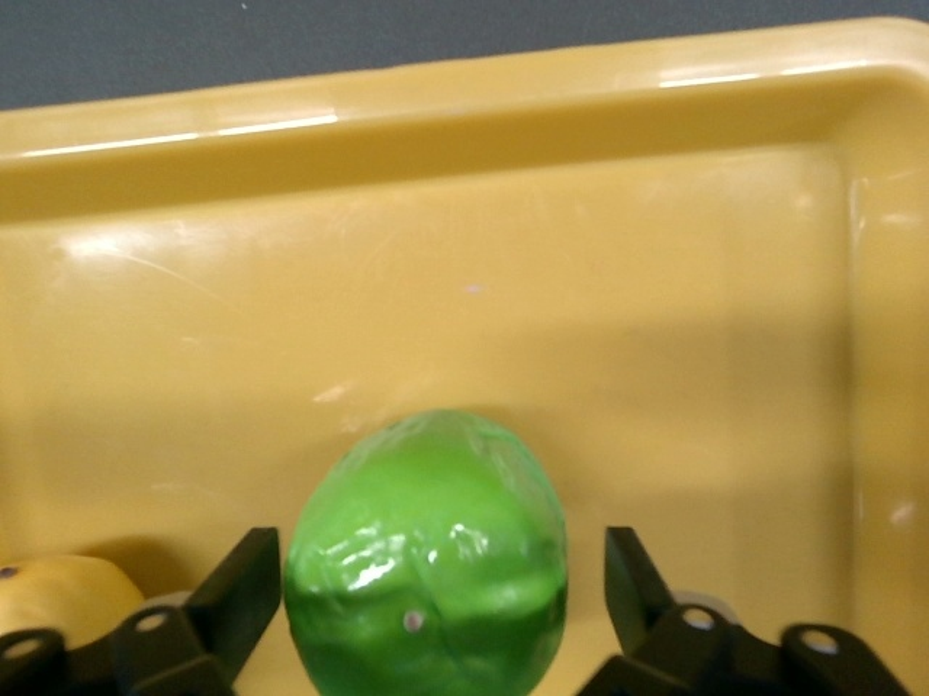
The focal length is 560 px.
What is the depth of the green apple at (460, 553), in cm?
13.3
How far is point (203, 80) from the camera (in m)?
0.171
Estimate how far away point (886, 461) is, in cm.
17.7
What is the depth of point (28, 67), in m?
0.171
